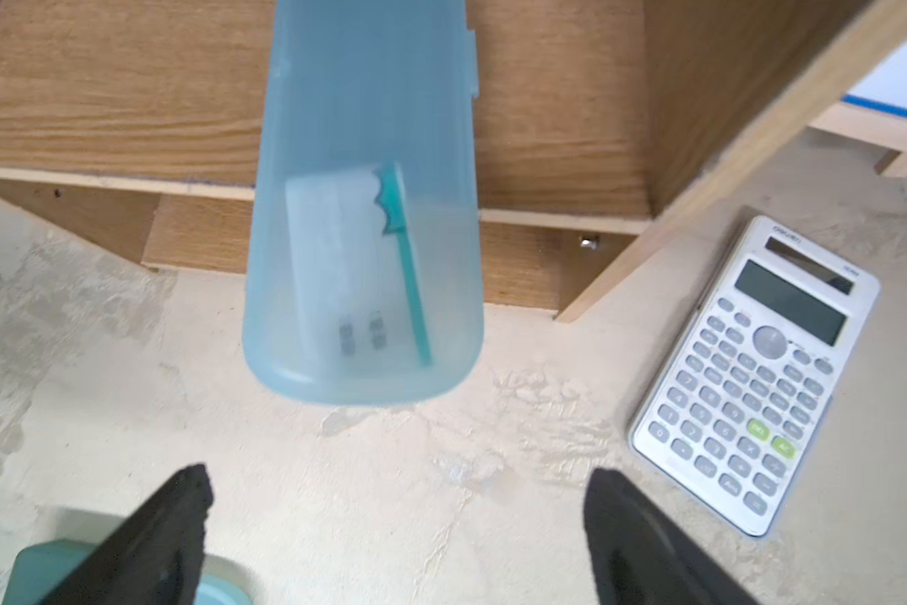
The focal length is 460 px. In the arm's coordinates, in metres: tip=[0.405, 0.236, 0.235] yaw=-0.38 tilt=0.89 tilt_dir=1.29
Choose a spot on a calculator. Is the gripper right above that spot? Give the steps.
Calculator: at (741, 393)
Spot straight below the gripper: (438, 474)
Gap right in the image ~ 0.185 m
Gap up in the image ~ 0.043 m
Image right, in the arm's axes = (cos(yaw), sin(yaw)) = (cos(-0.38), sin(-0.38)) = (0.929, -0.371)
Image up, in the arm's axes = (-sin(yaw), cos(yaw)) = (0.371, 0.929)
Move = gap right * image right + gap up * image up = 0.185 * (0.929, -0.371) + 0.043 * (0.371, 0.929) = (0.188, -0.029) m
New position = tip + move = (0.405, 0.236) + (0.188, -0.029) = (0.593, 0.207) m
Length of the move = sqrt(0.188**2 + (-0.029)**2) = 0.190 m
Lined up (within 0.02 m)? 0.190 >= 0.02, so no
